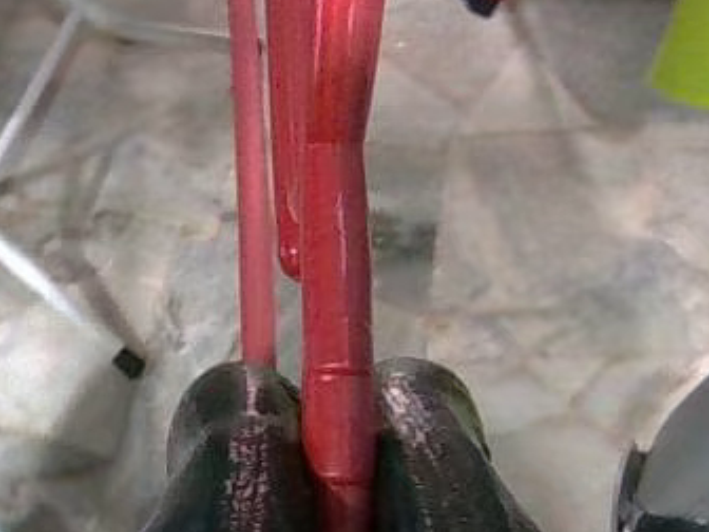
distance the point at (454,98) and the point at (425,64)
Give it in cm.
about 6.9 centimeters
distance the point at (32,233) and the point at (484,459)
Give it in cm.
about 101.2 centimeters
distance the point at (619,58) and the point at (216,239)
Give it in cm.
about 55.3 centimeters
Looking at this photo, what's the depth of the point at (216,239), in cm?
about 98.9 centimeters
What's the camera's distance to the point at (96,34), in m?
about 1.182 meters
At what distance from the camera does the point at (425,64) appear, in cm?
about 113.8 centimeters
